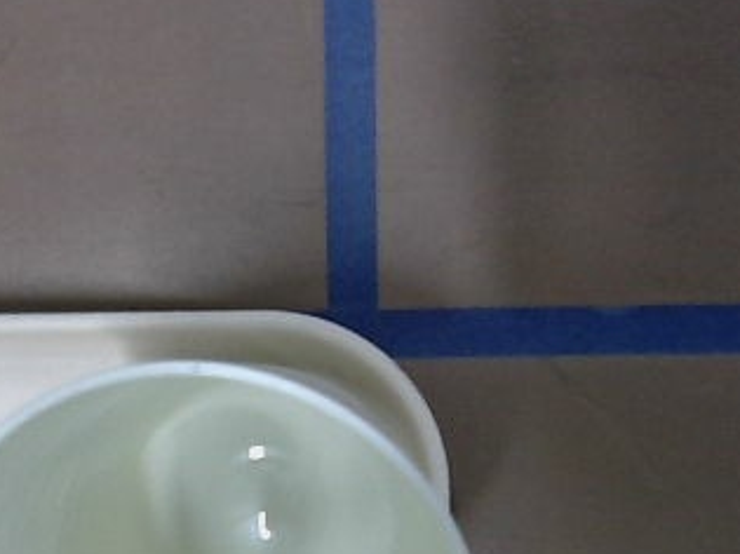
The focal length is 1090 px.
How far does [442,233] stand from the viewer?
0.214 meters

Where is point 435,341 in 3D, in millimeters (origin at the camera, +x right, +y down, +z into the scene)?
(13, 13, 215)

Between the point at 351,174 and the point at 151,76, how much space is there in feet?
0.139

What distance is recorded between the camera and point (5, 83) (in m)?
0.216

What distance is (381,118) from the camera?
21.4cm

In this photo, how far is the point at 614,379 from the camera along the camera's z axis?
0.214 meters

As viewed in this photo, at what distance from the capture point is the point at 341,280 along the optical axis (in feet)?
0.707

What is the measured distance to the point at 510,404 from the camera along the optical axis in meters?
0.215

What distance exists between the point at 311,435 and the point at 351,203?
0.046 meters

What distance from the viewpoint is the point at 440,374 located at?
0.216 metres

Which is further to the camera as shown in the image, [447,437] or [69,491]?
[447,437]

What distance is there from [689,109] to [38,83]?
12.5 centimetres

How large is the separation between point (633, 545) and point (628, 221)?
65 millimetres

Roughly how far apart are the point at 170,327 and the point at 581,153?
3.37 inches

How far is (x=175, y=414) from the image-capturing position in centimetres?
21.4

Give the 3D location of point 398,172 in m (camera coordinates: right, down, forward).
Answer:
(0.006, -0.020, 0.214)

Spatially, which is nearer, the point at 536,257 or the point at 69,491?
the point at 69,491

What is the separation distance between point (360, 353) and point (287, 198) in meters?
0.034

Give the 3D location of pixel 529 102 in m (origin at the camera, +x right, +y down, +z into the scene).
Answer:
(0.031, -0.033, 0.213)

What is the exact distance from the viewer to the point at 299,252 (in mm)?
215
